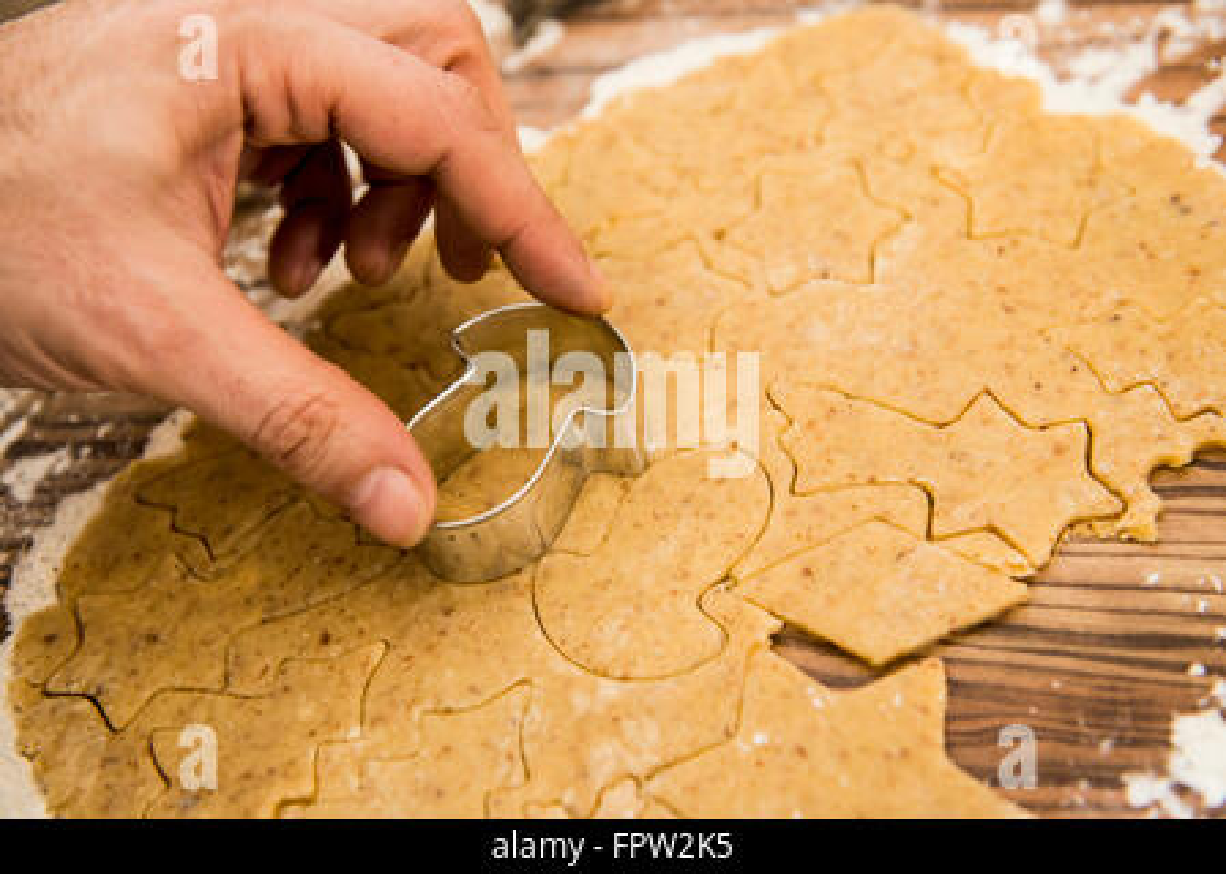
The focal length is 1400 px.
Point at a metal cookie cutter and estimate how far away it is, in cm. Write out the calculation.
Position in the image: (558, 462)
Opposite edges: (471, 580), (572, 315)
Size in pixels = sqrt((572 - 471)^2 + (580 - 315)^2) = 284 px
Real size: about 6.2 cm
Distance from the camera = focal length * real size / size in pixels = 1400 * 6.2 / 284 = 30.6 cm
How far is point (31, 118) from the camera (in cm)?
26.8
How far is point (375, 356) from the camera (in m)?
0.36
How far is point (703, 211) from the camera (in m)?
0.38
